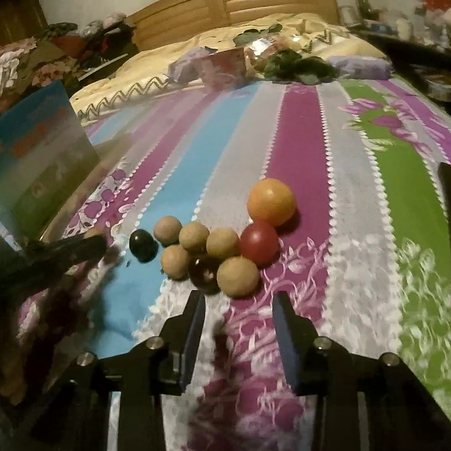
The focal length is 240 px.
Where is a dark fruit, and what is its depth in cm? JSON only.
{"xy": [142, 245], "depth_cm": 18.9}
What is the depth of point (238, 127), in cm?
30.5
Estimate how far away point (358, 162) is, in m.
0.199
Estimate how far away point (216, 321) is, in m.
0.145
